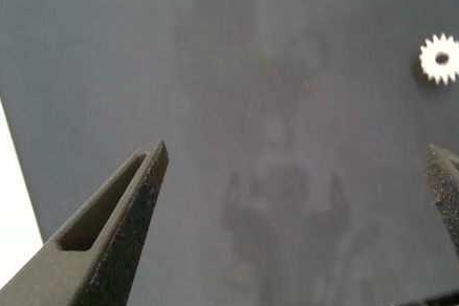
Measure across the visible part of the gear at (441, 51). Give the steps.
True size ≈ 4.6 cm
Edge pixels: (441, 34), (441, 81)
Apparent size = 81 - 34 = 47 px
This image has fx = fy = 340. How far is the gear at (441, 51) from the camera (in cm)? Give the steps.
Depth = focal length * true size / apparent size = 340 * 4.6 / 47 = 33.3 cm
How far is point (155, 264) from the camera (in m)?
0.36
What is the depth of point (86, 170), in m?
0.36
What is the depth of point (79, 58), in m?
0.36
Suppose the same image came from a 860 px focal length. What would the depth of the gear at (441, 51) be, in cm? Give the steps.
Depth = focal length * true size / apparent size = 860 * 4.6 / 47 = 84.2 cm
